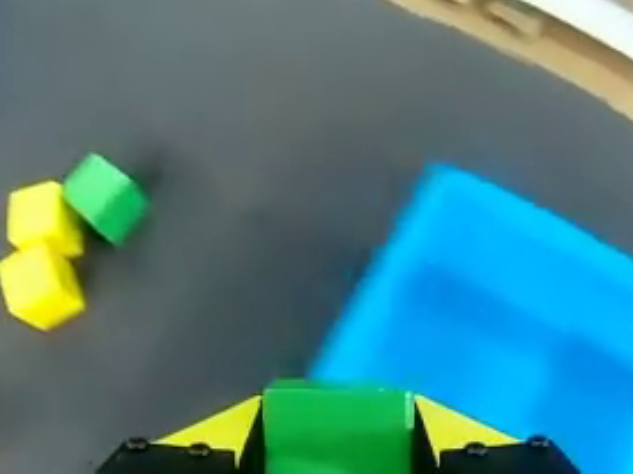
The additional distance from the camera to the surface at <378, 199>, beyond the surface at <528, 288>, is 4.8 cm.
The surface at <599, 102> has a depth from the camera of 28.4 cm.
The surface at <185, 88> lies at a distance from the surface at <528, 288> of about 23.2 cm.
Between the surface at <185, 88> and the surface at <93, 438>, the one more in the foreground is the surface at <93, 438>.
Comparing the surface at <433, 279> with the surface at <551, 28>, the nearer to the camera is the surface at <433, 279>.
